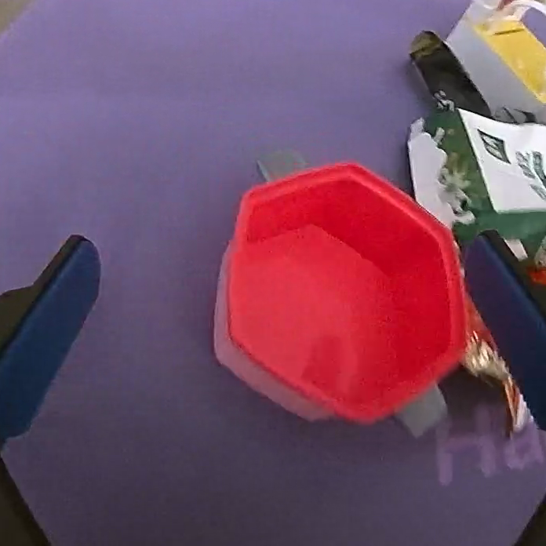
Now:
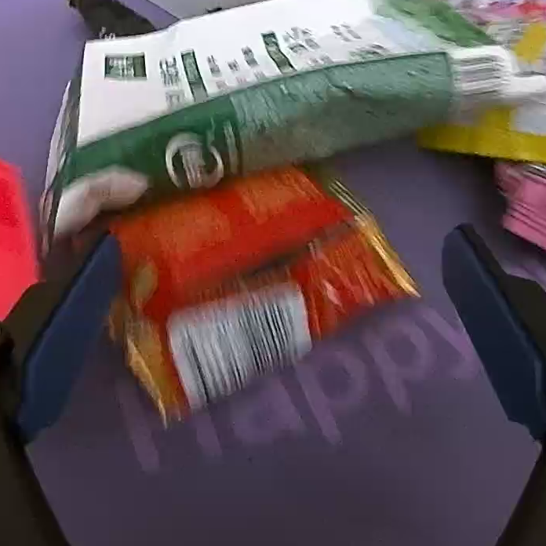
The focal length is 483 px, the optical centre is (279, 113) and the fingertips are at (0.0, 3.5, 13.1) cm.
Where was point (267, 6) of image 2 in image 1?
out of view
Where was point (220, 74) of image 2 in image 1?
out of view
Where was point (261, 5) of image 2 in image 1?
out of view
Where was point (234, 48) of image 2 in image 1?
out of view
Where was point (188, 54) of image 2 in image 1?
[537, 155]
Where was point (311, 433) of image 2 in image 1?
[545, 466]
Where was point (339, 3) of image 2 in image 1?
out of view
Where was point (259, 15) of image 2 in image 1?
out of view
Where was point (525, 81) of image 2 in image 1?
out of view
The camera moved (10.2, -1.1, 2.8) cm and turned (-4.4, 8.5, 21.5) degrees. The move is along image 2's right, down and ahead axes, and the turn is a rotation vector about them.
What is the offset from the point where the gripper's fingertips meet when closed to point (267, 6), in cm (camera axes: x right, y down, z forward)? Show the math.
Match in image 1: out of view, so can't triangulate
Estimated depth ≈ 16.4 cm
Right of the camera = (x - centre x) * depth / focal length = (267 - 279) * 16.4 / 483 = -0.4 cm
Down from the camera = (y - centre y) * depth / focal length = (6 - 113) * 16.4 / 483 = -3.6 cm
Offset = (right, down, depth) - fingertips = (-0.4, -3.6, 16.4) - (0.0, 3.5, 13.1) = (-0.4, -7.1, 3.3) cm
Between the fingers? no
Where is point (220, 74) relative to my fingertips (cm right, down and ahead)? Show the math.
Match in image 1: out of view, so can't triangulate
Estimated depth ≈ 15.1 cm
Right of the camera = (x - centre x) * depth / focal length = (220 - 279) * 15.1 / 483 = -1.8 cm
Down from the camera = (y - centre y) * depth / focal length = (74 - 113) * 15.1 / 483 = -1.2 cm
Offset = (right, down, depth) - fingertips = (-1.8, -1.2, 15.1) - (0.0, 3.5, 13.1) = (-1.8, -4.7, 2.0) cm
Between the fingers? no
